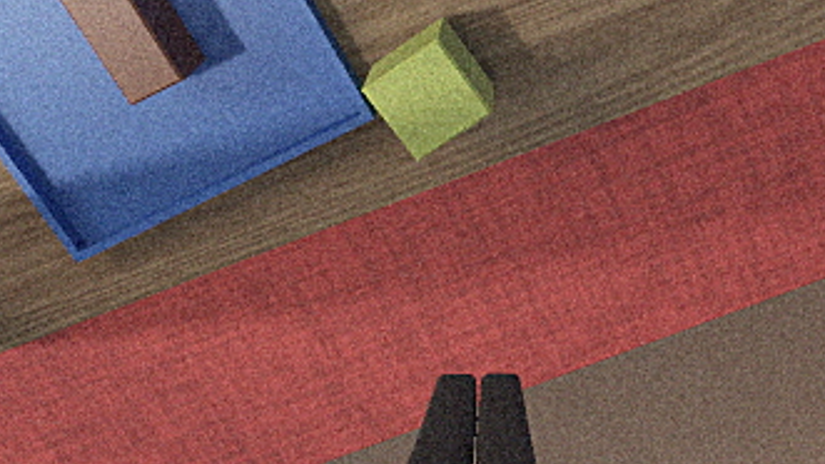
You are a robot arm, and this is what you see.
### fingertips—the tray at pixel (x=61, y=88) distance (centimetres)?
~34.6 cm

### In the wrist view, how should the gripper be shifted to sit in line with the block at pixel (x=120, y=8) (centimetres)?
15.8 cm to the left, 2.4 cm up

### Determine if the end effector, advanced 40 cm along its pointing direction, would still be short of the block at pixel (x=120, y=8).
no

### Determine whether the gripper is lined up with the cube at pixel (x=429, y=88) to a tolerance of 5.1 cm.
yes

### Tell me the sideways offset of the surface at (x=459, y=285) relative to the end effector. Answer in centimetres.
2.5 cm to the left

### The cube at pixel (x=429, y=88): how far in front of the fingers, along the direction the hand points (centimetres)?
~24.4 cm

